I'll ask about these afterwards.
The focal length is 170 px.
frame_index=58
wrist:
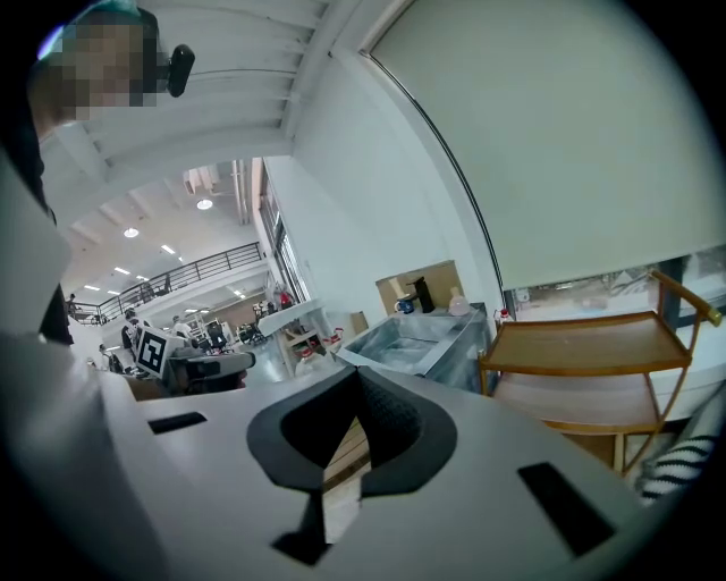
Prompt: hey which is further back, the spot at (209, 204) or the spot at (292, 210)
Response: the spot at (209, 204)

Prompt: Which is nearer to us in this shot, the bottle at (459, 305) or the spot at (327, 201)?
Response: the bottle at (459, 305)

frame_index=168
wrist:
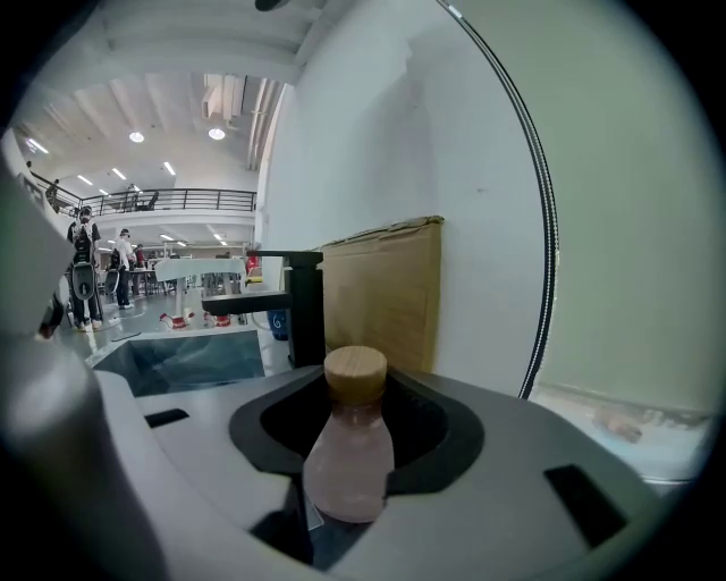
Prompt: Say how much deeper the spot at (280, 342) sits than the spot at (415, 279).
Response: 0.15 m

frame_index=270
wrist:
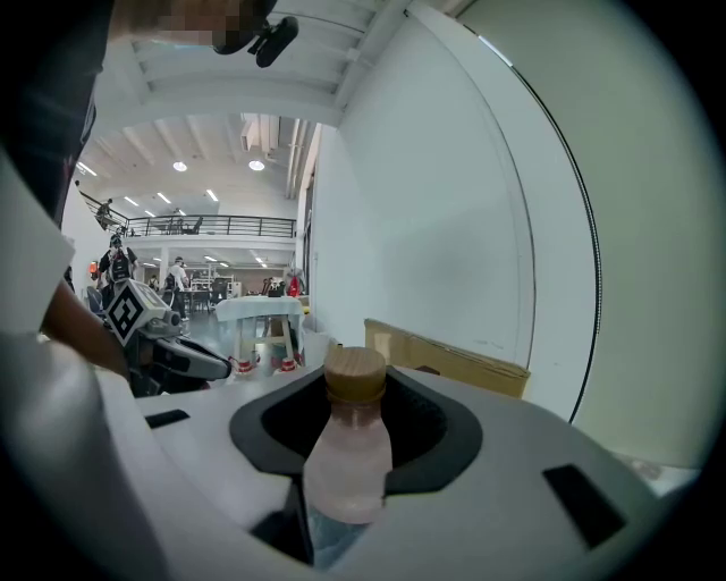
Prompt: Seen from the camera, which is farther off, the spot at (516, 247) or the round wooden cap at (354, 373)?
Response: the spot at (516, 247)

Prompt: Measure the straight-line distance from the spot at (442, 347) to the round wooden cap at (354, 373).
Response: 0.34 m

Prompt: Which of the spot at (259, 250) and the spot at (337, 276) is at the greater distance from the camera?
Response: the spot at (259, 250)

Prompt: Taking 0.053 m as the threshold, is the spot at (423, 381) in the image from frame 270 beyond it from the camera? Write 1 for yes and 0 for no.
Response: 1

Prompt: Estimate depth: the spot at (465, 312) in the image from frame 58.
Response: 0.60 m

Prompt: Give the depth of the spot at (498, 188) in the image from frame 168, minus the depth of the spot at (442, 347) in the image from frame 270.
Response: -0.24 m

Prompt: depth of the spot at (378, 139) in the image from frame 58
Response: 0.79 m

